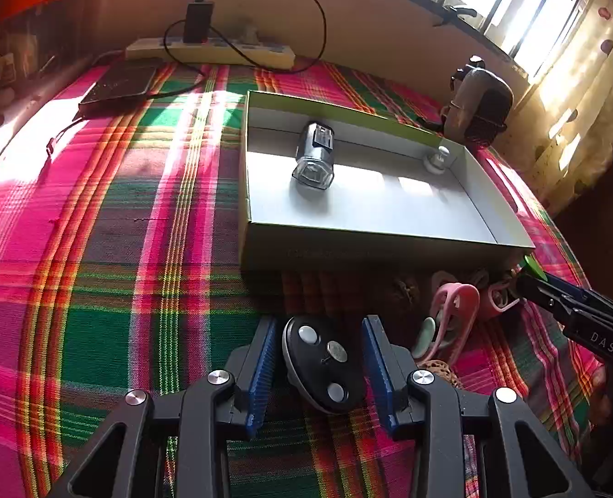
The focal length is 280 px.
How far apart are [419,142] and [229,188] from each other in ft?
0.664

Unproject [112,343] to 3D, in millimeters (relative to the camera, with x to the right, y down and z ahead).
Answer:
(-88, 42, 101)

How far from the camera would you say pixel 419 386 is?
0.071 meters

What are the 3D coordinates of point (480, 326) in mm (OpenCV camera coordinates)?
(121, 54, 165)

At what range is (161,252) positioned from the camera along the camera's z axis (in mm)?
136

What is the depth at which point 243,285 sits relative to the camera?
0.138 m

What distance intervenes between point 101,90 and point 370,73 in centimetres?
49.8

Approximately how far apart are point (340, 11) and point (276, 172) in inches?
17.03

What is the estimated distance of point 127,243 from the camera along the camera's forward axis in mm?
132

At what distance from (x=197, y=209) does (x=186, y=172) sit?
1.46 inches

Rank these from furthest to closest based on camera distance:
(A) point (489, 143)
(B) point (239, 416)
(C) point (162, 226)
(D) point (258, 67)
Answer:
(A) point (489, 143) → (D) point (258, 67) → (C) point (162, 226) → (B) point (239, 416)

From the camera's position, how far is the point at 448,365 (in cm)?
12.6

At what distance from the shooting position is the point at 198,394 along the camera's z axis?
68 millimetres

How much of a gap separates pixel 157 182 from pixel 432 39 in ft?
1.975

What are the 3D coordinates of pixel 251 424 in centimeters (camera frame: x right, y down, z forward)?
(-1.5, 4.7, 6.5)

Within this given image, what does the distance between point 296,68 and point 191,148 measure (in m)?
0.290

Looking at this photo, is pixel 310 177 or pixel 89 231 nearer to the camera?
pixel 89 231

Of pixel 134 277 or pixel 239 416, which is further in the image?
pixel 134 277

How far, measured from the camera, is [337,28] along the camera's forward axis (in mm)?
410

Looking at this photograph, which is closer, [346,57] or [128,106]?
[128,106]

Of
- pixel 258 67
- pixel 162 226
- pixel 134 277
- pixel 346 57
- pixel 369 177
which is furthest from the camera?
pixel 346 57

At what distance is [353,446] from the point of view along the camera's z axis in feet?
0.335

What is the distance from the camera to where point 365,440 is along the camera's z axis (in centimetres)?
10.5
